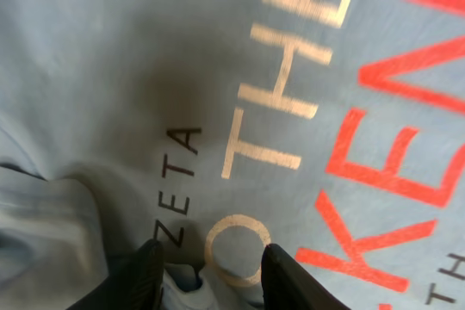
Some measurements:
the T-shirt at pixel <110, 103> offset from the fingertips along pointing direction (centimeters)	4
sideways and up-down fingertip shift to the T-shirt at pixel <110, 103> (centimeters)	left by 4 / up by 4
